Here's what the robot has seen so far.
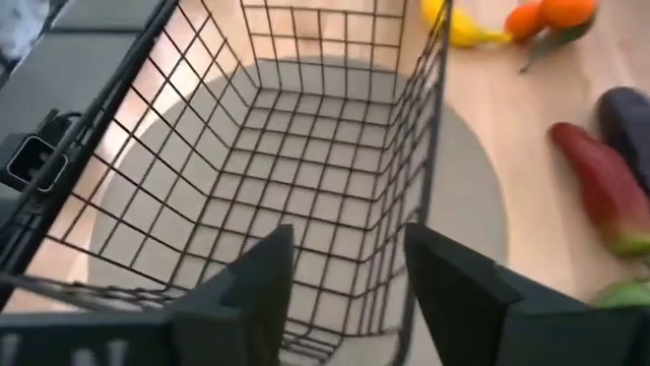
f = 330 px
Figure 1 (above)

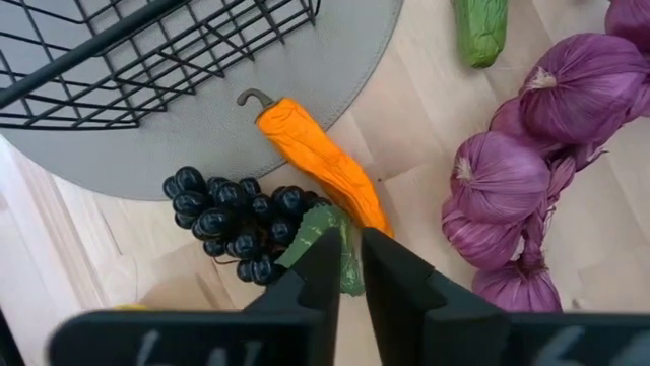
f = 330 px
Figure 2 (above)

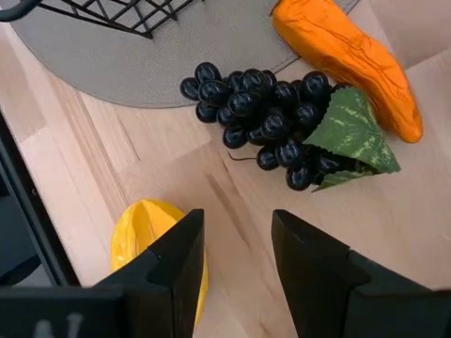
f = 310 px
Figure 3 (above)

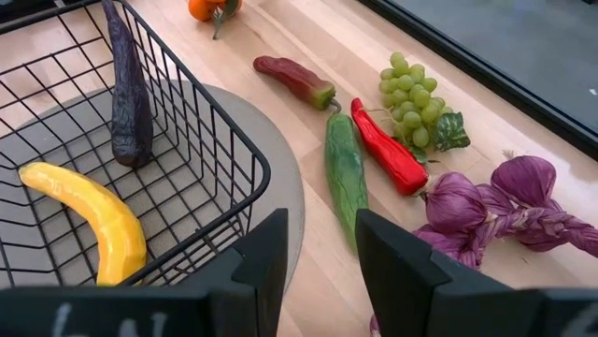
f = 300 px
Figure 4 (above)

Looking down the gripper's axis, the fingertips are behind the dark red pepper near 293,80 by 12 inches.
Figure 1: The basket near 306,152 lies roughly 9 inches from the fingertips.
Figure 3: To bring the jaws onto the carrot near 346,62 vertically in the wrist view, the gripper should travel 2 inches up.
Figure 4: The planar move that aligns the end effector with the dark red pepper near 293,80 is 1 inch left and 1 inch up.
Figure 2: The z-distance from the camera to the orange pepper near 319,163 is 8 inches.
